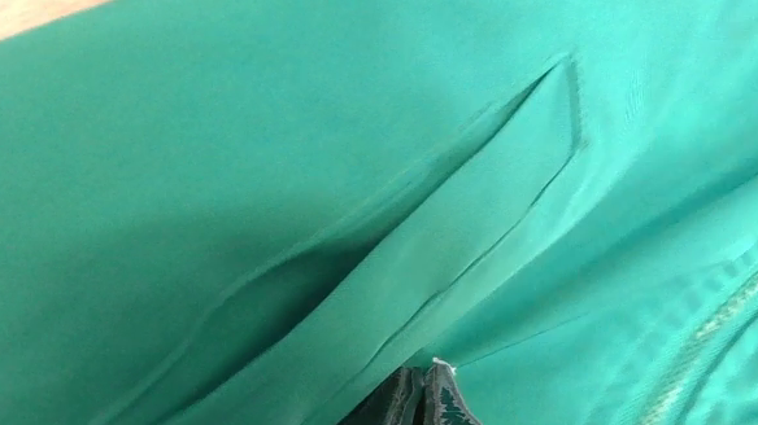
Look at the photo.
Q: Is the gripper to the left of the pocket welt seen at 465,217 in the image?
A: Yes.
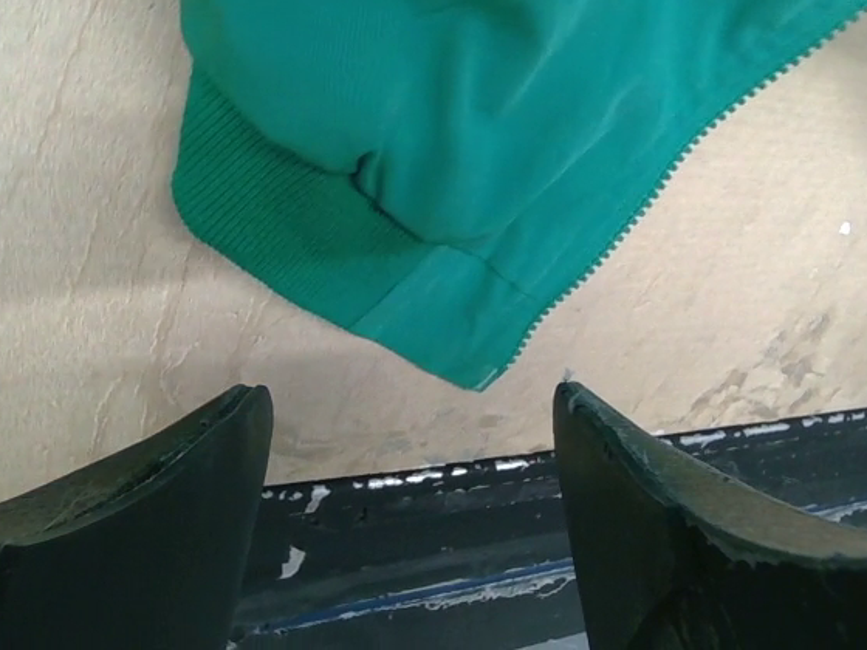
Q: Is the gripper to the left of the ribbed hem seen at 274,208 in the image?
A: No.
